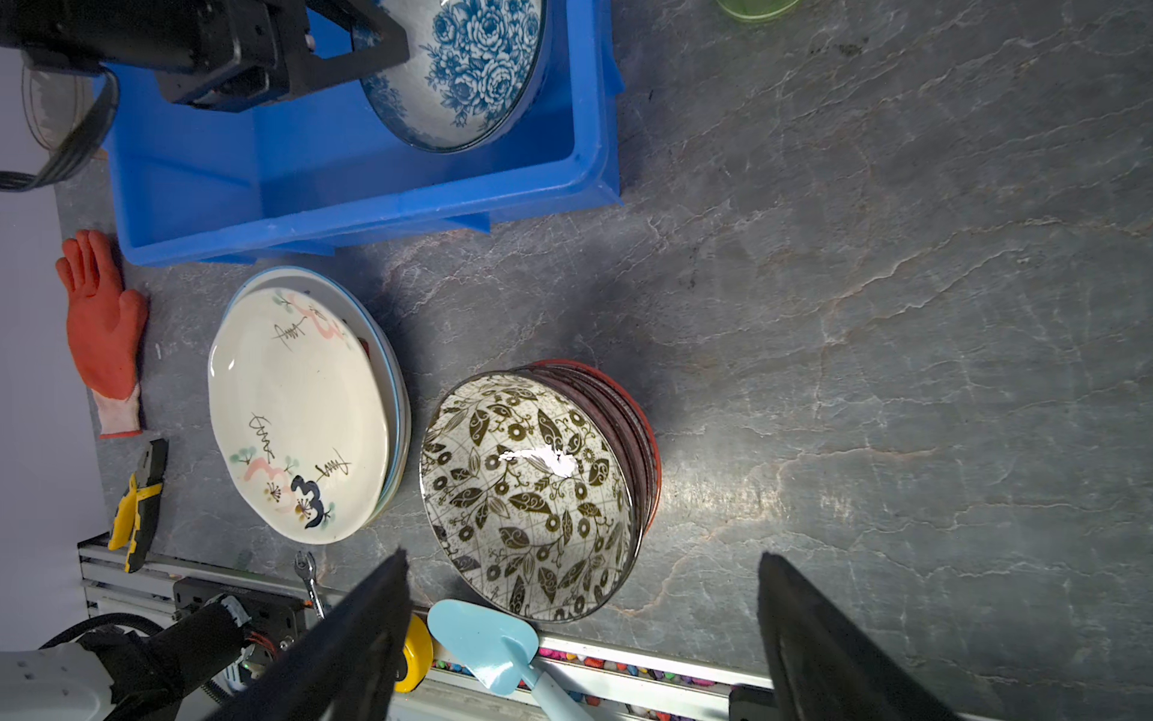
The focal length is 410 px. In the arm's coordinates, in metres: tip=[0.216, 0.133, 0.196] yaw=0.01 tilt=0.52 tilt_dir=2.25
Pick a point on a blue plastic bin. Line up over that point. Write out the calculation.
Blue plastic bin: at (293, 176)
Going straight down, the gripper lands at: (672, 408)
Gap right in the image ≈ -0.327 m
Gap up in the image ≈ 0.173 m
Image right, in the arm's axes = (cos(yaw), sin(yaw)) = (cos(0.01), sin(0.01)) = (1.000, 0.010)
Image up, in the arm's axes = (-sin(yaw), cos(yaw)) = (-0.010, 1.000)
Move = gap right * image right + gap up * image up = -0.327 * (1.000, 0.010) + 0.173 * (-0.010, 1.000) = (-0.329, 0.170) m
New position = tip + move = (0.216, 0.133) + (-0.329, 0.170) = (-0.113, 0.303) m
Distance to move = sqrt((-0.329)^2 + 0.170^2) = 0.370 m
Lined up already (within 0.02 m)? 0.370 >= 0.02, so no
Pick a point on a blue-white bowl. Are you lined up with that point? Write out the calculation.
Blue-white bowl: at (450, 101)
Going straight down, the gripper lands at: (672, 408)
Gap right in the image ≈ -0.129 m
Gap up in the image ≈ 0.181 m
Image right, in the arm's axes = (cos(yaw), sin(yaw)) = (cos(0.01), sin(0.01)) = (1.000, 0.010)
Image up, in the arm's axes = (-sin(yaw), cos(yaw)) = (-0.010, 1.000)
Move = gap right * image right + gap up * image up = -0.129 * (1.000, 0.010) + 0.181 * (-0.010, 1.000) = (-0.131, 0.180) m
New position = tip + move = (0.216, 0.133) + (-0.131, 0.180) = (0.085, 0.313) m
Distance to move = sqrt((-0.131)^2 + 0.180^2) = 0.223 m
Lined up (within 0.02 m)? 0.223 >= 0.02, so no
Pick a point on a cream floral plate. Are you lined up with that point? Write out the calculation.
Cream floral plate: at (293, 396)
Going straight down, the gripper lands at: (672, 408)
Gap right in the image ≈ -0.313 m
Gap up in the image ≈ -0.005 m, ignoring height (the point only appears above the landing spot because of the viewpoint)
Image right, in the arm's axes = (cos(yaw), sin(yaw)) = (cos(0.01), sin(0.01)) = (1.000, 0.010)
Image up, in the arm's axes = (-sin(yaw), cos(yaw)) = (-0.010, 1.000)
Move = gap right * image right + gap up * image up = -0.313 * (1.000, 0.010) + (-0.005) * (-0.010, 1.000) = (-0.313, -0.008) m
New position = tip + move = (0.216, 0.133) + (-0.313, -0.008) = (-0.097, 0.125) m
Distance to move = sqrt((-0.313)^2 + (-0.008)^2) = 0.313 m
Lined up (within 0.02 m)? 0.313 >= 0.02, so no
